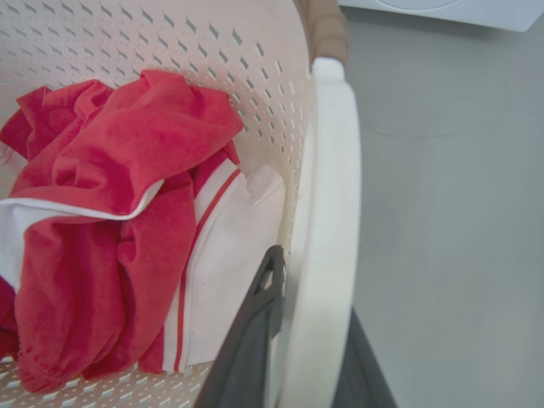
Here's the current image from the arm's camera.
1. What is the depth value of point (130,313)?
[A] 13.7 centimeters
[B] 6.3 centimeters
A
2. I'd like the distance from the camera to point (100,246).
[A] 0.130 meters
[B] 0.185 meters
A
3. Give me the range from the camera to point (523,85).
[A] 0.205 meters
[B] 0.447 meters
A
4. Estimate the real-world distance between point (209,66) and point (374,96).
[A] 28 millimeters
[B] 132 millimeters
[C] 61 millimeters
B
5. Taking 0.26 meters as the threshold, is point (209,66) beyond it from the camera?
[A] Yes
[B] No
B
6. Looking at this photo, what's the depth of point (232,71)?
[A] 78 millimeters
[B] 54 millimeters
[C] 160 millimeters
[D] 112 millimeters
C
